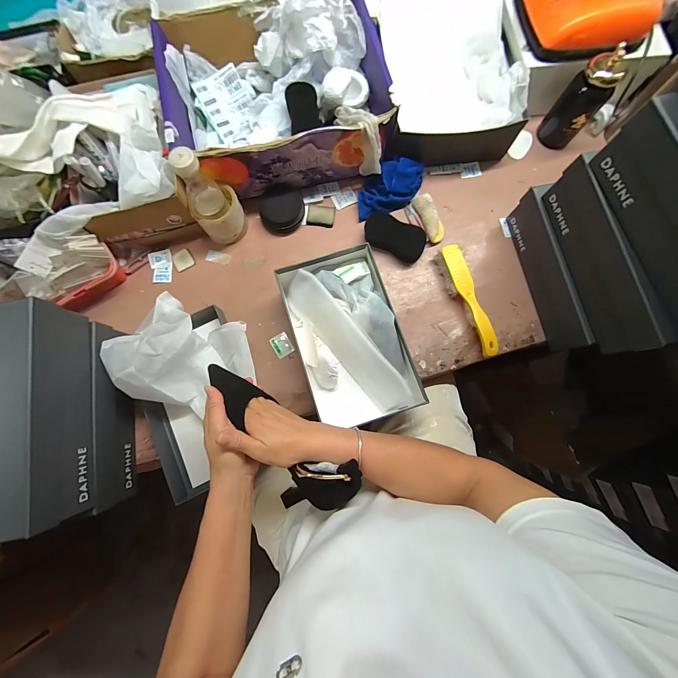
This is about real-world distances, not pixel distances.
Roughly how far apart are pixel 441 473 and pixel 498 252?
483mm

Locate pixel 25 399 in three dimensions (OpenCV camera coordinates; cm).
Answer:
(-39.9, 7.8, 37.3)

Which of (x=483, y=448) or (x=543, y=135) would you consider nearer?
(x=543, y=135)

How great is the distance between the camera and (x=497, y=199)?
63.5cm

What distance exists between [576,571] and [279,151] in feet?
2.109

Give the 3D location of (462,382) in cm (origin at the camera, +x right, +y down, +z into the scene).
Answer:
(50.8, 18.2, 120.9)

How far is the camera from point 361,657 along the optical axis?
192 mm

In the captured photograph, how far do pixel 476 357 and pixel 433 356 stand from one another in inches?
3.19

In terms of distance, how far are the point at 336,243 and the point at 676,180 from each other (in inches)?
19.02

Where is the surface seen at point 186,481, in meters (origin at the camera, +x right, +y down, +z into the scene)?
(-0.273, 0.254, 0.523)

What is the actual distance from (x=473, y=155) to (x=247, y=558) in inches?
32.09

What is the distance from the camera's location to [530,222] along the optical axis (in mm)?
553

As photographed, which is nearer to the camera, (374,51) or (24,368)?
(24,368)

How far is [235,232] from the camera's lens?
1.890ft

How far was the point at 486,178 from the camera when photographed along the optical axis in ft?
2.110

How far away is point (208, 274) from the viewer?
60.3 cm

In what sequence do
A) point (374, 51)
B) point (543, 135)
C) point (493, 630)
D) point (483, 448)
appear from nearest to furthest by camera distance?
point (493, 630) < point (374, 51) < point (543, 135) < point (483, 448)

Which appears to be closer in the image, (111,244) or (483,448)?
(111,244)

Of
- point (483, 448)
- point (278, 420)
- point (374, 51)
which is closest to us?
point (278, 420)

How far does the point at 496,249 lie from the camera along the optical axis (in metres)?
0.609

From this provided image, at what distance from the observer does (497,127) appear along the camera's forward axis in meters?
0.572

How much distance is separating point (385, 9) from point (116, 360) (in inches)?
33.48

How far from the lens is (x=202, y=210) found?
1.828 ft
